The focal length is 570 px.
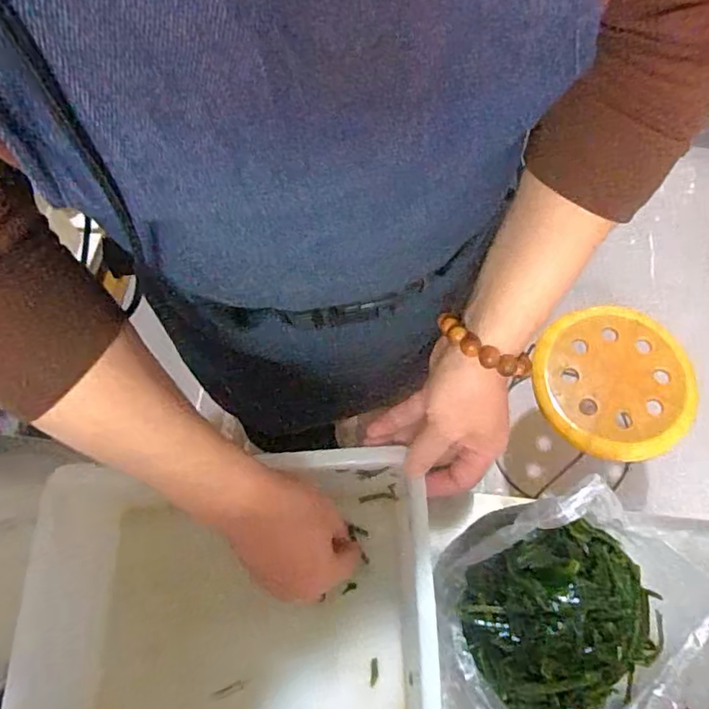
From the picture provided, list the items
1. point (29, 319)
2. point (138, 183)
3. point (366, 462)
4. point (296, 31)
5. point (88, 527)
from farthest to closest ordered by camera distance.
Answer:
point (88, 527), point (366, 462), point (29, 319), point (138, 183), point (296, 31)

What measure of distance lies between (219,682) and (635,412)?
2.481 ft

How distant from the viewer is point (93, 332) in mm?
363

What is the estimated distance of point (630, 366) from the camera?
38.54 inches

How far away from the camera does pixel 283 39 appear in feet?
0.69

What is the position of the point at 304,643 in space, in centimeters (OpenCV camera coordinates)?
(-4.3, 26.1, 52.3)

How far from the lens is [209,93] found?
227 millimetres

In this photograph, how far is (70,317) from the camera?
1.165ft

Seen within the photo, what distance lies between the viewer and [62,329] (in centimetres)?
35.2

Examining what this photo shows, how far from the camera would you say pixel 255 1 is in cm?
19.6

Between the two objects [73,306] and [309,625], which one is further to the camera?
[309,625]

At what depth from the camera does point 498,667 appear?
0.44 m

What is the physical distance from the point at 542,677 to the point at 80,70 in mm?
468

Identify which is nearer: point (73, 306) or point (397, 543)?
point (73, 306)

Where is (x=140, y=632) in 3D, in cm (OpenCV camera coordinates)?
(-19.0, 24.9, 53.1)

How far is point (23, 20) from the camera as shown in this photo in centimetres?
19.1

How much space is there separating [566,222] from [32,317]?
32.8 cm

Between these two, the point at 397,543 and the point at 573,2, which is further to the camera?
the point at 397,543

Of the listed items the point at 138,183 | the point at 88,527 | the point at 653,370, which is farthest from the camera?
the point at 653,370

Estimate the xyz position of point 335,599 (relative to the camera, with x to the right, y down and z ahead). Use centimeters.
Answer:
(-1.6, 22.6, 53.1)

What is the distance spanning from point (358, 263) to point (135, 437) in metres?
0.18

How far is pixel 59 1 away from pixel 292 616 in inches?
19.75
